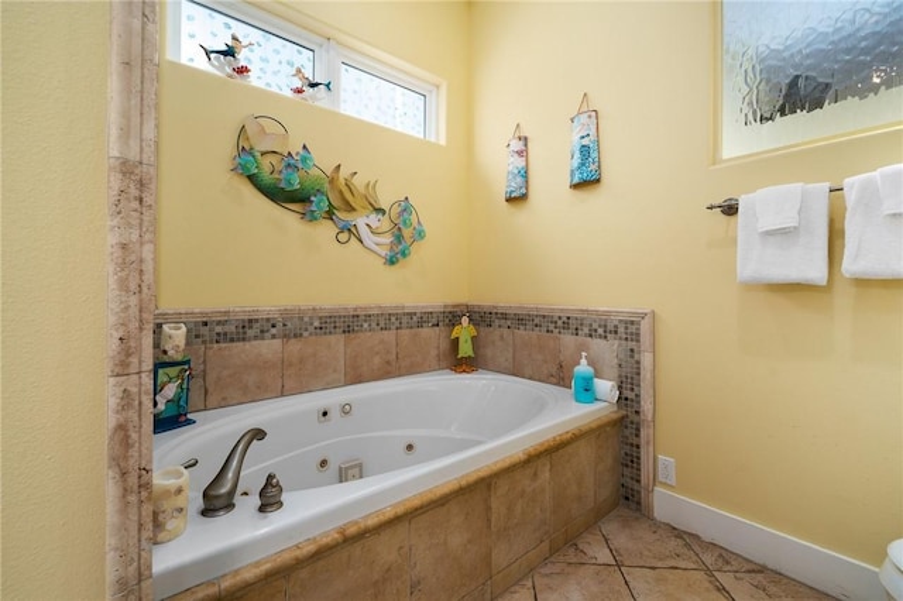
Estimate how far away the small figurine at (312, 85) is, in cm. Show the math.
Edges: (292, 74), (331, 91)
Physical size ≈ 22.0 cm
Apparent size = √((331 - 292)² + (91 - 74)²) = 43 px
Focal length ≈ 390 px
Distance = focal length × physical size / apparent size = 390 × 22.0 / 43 = 199.5 cm
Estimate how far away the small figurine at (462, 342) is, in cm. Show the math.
Edges: (464, 313), (462, 373)
Physical size ≈ 37.6 cm
Apparent size = √((464 - 462)² + (373 - 313)²) = 60 px
Distance = focal length × physical size / apparent size = 390 × 37.6 / 60 = 244.4 cm
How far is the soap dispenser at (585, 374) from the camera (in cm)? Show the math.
Edges: (583, 351), (586, 404)
Physical size ≈ 24.5 cm
Apparent size = √((586 - 583)² + (404 - 351)²) = 53 px
Distance = focal length × physical size / apparent size = 390 × 24.5 / 53 = 180.3 cm
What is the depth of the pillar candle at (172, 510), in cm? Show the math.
Edges: (170, 467), (170, 541)
Physical size ≈ 15.0 cm
Apparent size = 541 - 467 = 74 px
Distance = focal length × physical size / apparent size = 390 × 15.0 / 74 = 79.1 cm
